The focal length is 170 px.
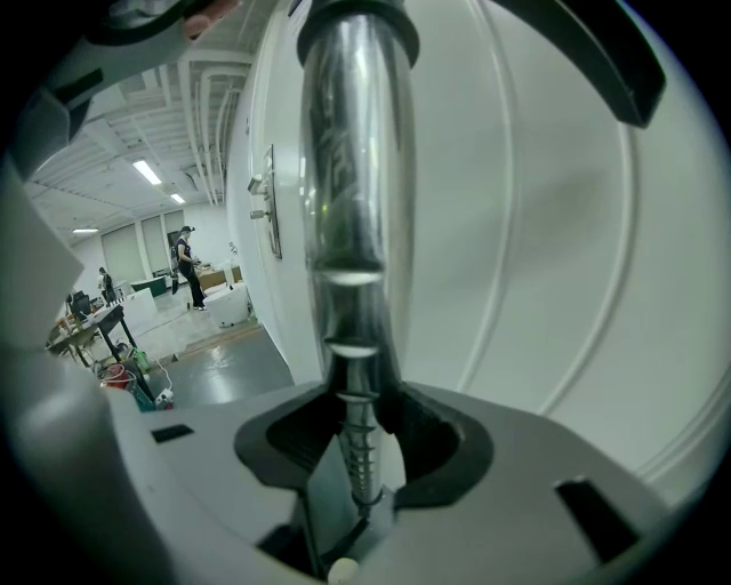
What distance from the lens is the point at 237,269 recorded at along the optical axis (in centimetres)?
269.5

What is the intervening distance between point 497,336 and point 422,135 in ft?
0.559

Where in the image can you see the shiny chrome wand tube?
(350, 171)

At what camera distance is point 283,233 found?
0.396 metres

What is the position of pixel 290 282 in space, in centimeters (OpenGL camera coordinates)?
(-20.4, 2.7, -44.7)

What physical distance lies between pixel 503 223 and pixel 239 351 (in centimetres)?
175.8

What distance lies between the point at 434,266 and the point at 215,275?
11.595 ft

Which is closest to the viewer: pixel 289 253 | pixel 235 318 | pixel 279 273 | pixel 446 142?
pixel 446 142

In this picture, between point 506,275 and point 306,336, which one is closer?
point 506,275

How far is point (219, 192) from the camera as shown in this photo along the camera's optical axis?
3250 millimetres

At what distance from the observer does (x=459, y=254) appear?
0.120 m

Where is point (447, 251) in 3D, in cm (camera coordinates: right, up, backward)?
(6.4, 3.2, -12.7)

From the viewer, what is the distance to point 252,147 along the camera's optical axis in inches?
16.54

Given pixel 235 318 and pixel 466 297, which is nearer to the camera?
pixel 466 297

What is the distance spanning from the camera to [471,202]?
101 mm

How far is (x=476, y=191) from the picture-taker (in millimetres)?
95

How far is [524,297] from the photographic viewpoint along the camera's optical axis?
0.092m

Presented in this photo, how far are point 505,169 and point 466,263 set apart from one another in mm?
70
